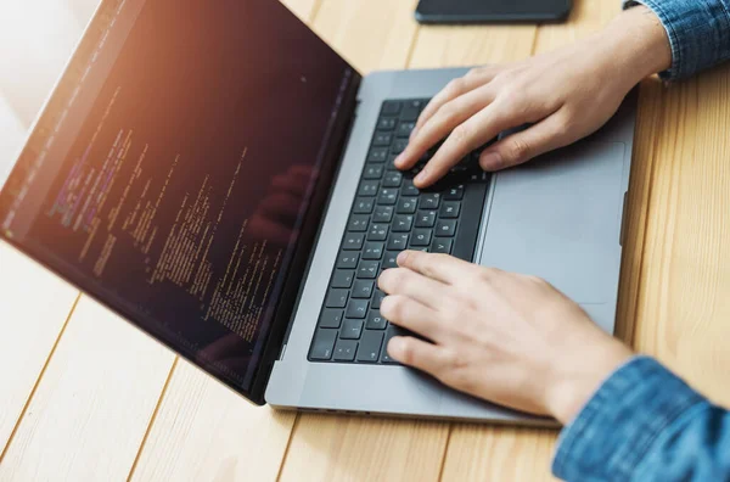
Q: The laptop keyboard near (389, 235) to the point at (595, 227), how far?
A: 19.7 centimeters
Q: depth of the laptop keyboard
A: 116.1 centimeters
Q: Looking at this photo, what's the depth of the point at (666, 253)?
A: 107.2 centimeters
Q: When you look at this photo, can you tell me which of the two, the point at (521, 402) or the point at (647, 13), is positioned farther away from the camera that took it?
A: the point at (647, 13)
Q: For this image, determine the depth of the point at (595, 227).
A: 107.9 centimeters
Q: distance the point at (666, 253) and the point at (521, 402)
A: 19.8 centimeters
